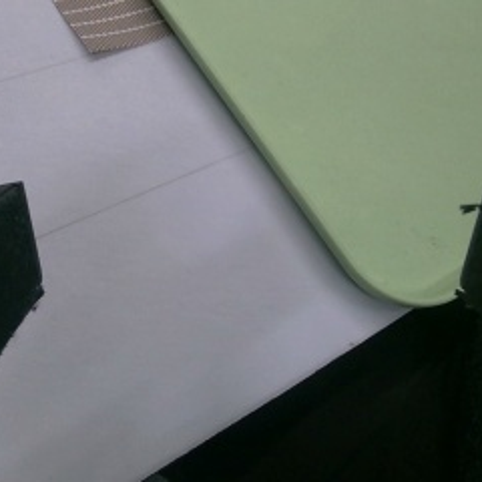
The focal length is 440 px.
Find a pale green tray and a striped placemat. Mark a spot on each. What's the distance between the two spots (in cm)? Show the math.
Pale green tray: at (408, 103), depth ≈ 24.6 cm
Striped placemat: at (113, 25), depth ≈ 24.7 cm
Gap in the image plane ≈ 17.4 cm
Depth gap = 24.7 - 24.6 = 0.1 cm
Total distance = sqrt(gap in the image plane^2 + depth gap^2) = sqrt(17.4^2 + 0.1^2) = 17.4 cm
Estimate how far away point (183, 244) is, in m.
0.195
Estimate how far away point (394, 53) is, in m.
0.262
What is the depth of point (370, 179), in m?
0.220
